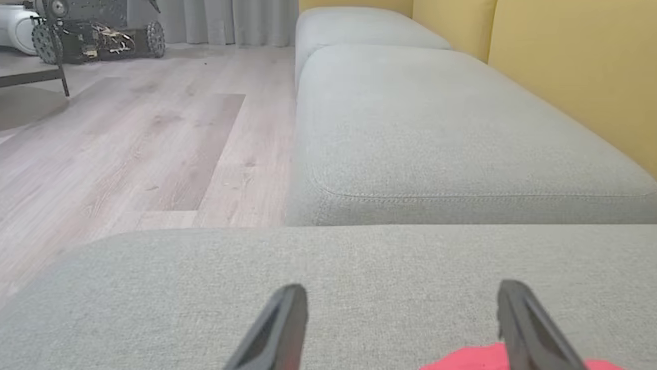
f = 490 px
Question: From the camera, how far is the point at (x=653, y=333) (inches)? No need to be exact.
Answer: 12 in.

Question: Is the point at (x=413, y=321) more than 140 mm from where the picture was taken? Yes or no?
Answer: Yes.

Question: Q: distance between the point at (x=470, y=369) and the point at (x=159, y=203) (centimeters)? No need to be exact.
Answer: 126 cm.

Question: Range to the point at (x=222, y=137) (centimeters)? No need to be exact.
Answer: 190 cm.

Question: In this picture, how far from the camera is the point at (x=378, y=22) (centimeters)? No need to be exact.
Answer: 220 cm.

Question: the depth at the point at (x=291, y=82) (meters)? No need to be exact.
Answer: 2.72 m.

